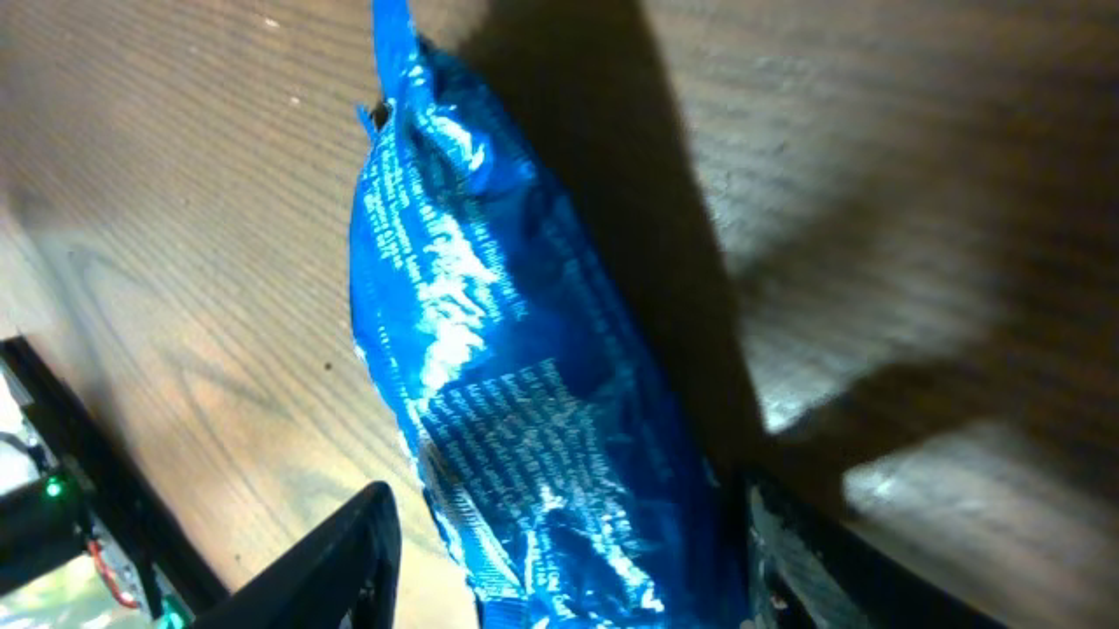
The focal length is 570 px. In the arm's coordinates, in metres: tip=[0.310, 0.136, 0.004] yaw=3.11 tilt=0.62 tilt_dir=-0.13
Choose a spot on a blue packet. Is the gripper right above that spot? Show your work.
Blue packet: at (562, 469)
Spot straight below the gripper: (553, 520)
Error right in the picture ≈ 0.006 m
Error up in the picture ≈ 0.018 m
Picture right, in the arm's axes = (cos(yaw), sin(yaw)) = (cos(3.11), sin(3.11)) = (-1.000, 0.032)
Picture up, in the arm's axes = (-sin(yaw), cos(yaw)) = (-0.032, -1.000)
Move = error right · picture right + error up · picture up = 0.006 · (-1.000, 0.032) + 0.018 · (-0.032, -1.000) = (-0.007, -0.018) m
Goal = tip + move = (0.310, 0.136) + (-0.007, -0.018) = (0.303, 0.118) m
Length of the move = √((-0.007)² + (-0.018)²) = 0.019 m
Lined up (within 0.02 m)? 0.019 < 0.02, so yes
